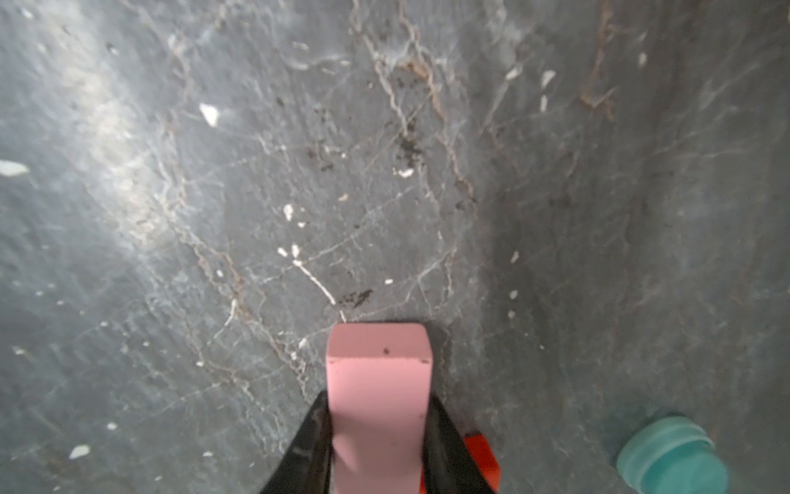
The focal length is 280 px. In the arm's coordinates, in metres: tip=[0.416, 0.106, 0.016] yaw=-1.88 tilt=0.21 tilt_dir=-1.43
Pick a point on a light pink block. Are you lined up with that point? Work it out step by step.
Light pink block: at (379, 357)
Where the gripper would land: (382, 405)
Error right in the picture ≈ -0.003 m
Error up in the picture ≈ 0.028 m
Picture right, in the arm's axes = (cos(yaw), sin(yaw)) = (cos(-1.88), sin(-1.88)) = (-0.304, -0.953)
Picture up, in the arm's axes = (-sin(yaw), cos(yaw)) = (0.953, -0.304)
Move = error right · picture right + error up · picture up = -0.003 · (-0.304, -0.953) + 0.028 · (0.953, -0.304) = (0.028, -0.006) m
Target = tip + move = (0.416, 0.106) + (0.028, -0.006) = (0.444, 0.100) m
Length of the move = √(0.028² + (-0.006)²) = 0.029 m
Lined up (within 0.02 m)? 0.029 ≥ 0.02, so no
